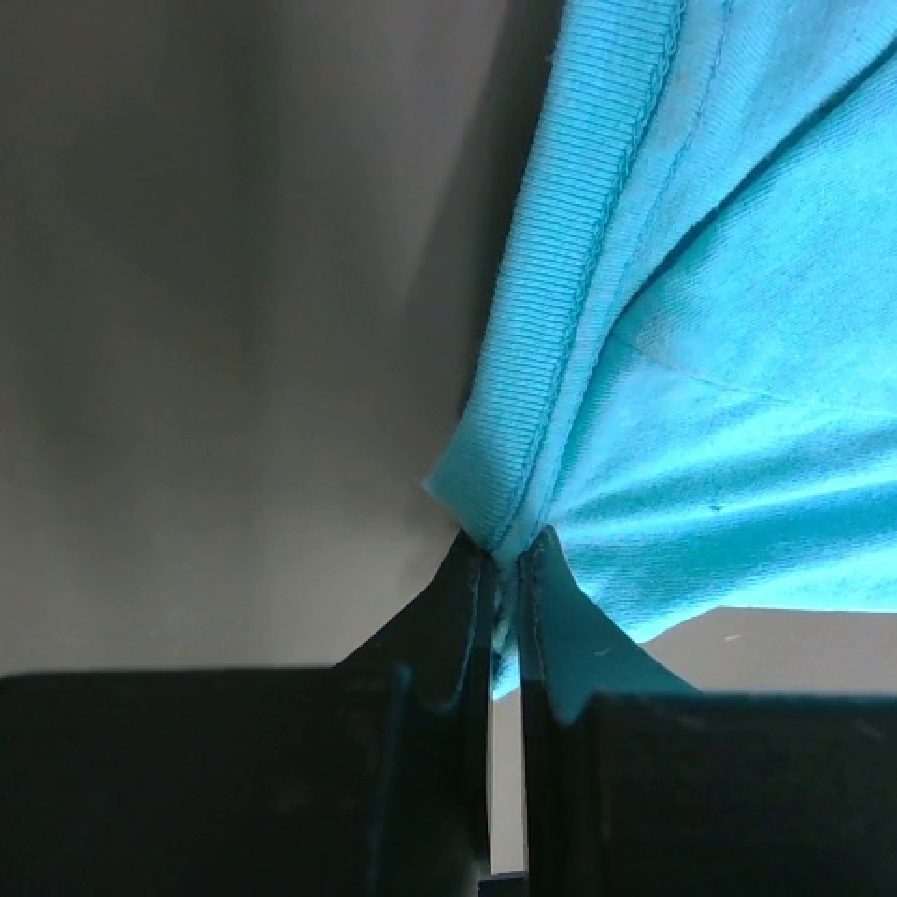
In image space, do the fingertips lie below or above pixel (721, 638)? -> above
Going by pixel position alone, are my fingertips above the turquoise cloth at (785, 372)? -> no
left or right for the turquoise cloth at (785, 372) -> right
